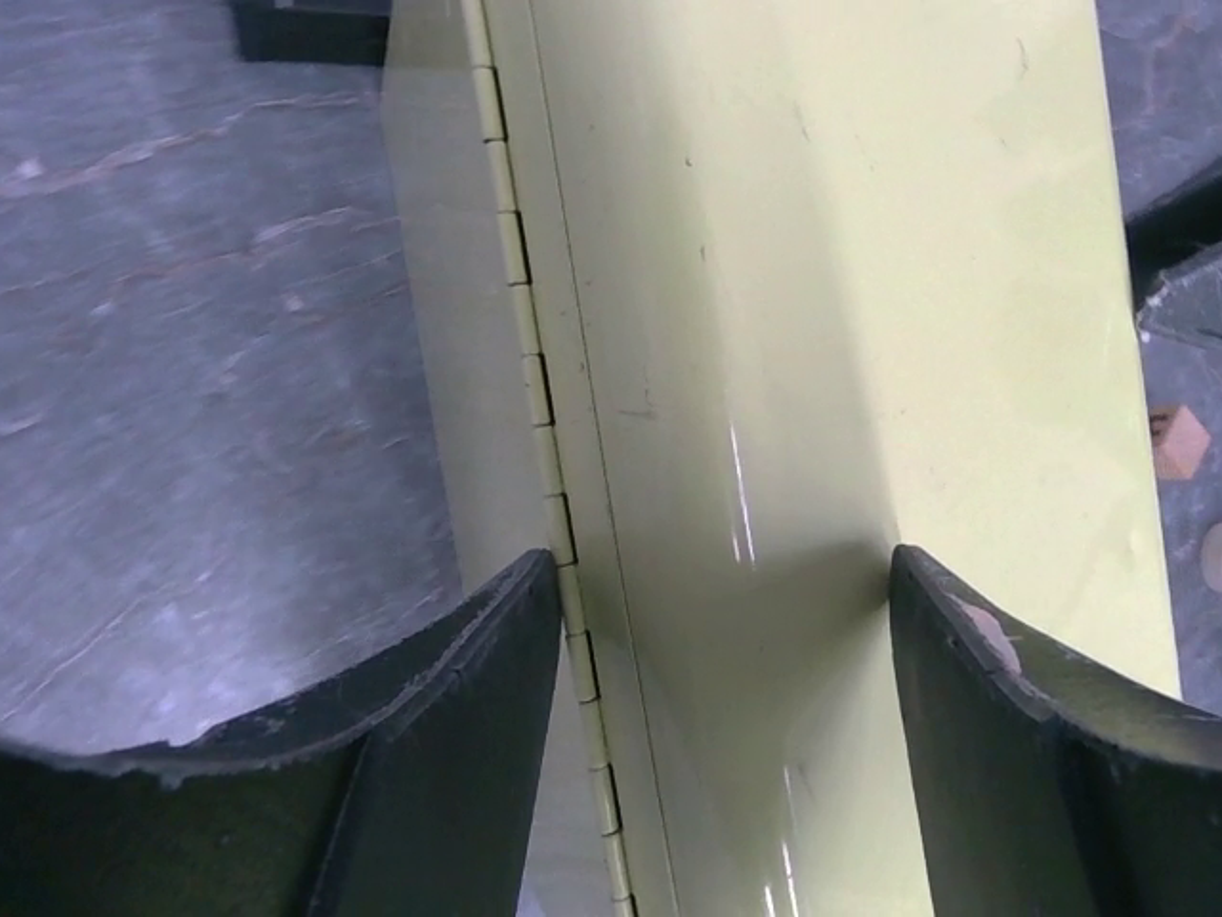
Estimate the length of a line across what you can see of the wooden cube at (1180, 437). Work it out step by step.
Real span ≈ 4.0 cm
Endpoints: (1176, 405), (1185, 479)
Span in pixels = √((1185 - 1176)² + (479 - 405)²) = 75 px
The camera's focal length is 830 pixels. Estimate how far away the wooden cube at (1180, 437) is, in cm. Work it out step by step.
Distance from the camera = focal length × real span / span in pixels = 830 × 4.0 / 75 = 44.3 cm
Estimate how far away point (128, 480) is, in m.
0.26
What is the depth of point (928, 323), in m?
0.16
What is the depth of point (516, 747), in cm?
11.3
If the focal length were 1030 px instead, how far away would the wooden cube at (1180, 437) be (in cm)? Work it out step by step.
Distance from the camera = focal length × real span / span in pixels = 1030 × 4.0 / 75 = 54.9 cm
